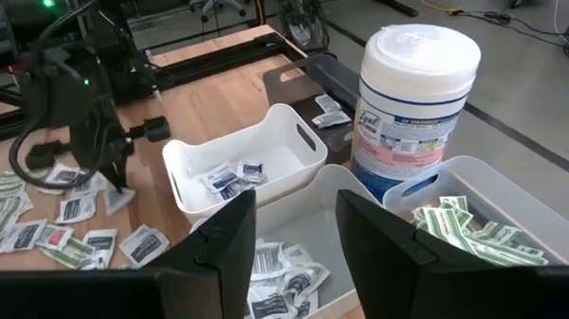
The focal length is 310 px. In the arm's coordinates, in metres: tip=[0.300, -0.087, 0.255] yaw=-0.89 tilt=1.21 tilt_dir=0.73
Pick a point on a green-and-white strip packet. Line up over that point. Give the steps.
Green-and-white strip packet: at (77, 251)
Spot straight below the gripper: below the image
Offset right in the image ≈ -0.300 m
Offset up in the image ≈ 0.139 m
Image right, in the arm's axes = (cos(yaw), sin(yaw)) = (cos(-0.89), sin(-0.89)) = (0.629, -0.777)
Image up, in the arm's axes = (-sin(yaw), cos(yaw)) = (0.777, 0.629)
Move = offset right · image right + offset up · image up = -0.300 · (0.629, -0.777) + 0.139 · (0.777, 0.629) = (-0.081, 0.321) m
Goal = tip + move = (0.300, -0.087) + (-0.081, 0.321) = (0.219, 0.234) m
Distance to move = √((-0.081)² + 0.321²) = 0.331 m
Lined up to begin with (within 0.02 m)? 0.331 ≥ 0.02, so no
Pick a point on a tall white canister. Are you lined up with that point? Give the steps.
Tall white canister: at (422, 57)
Spot straight below the gripper: below the image
Offset right in the image ≈ 0.122 m
Offset up in the image ≈ 0.196 m
Image right, in the arm's axes = (cos(yaw), sin(yaw)) = (cos(-0.89), sin(-0.89)) = (0.629, -0.777)
Image up, in the arm's axes = (-sin(yaw), cos(yaw)) = (0.777, 0.629)
Move = offset right · image right + offset up · image up = 0.122 · (0.629, -0.777) + 0.196 · (0.777, 0.629) = (0.229, 0.028) m
Goal = tip + move = (0.300, -0.087) + (0.229, 0.028) = (0.529, -0.059) m
Distance to move = √(0.229² + 0.028²) = 0.231 m
Lined up (within 0.02 m)? 0.231 ≥ 0.02, so no
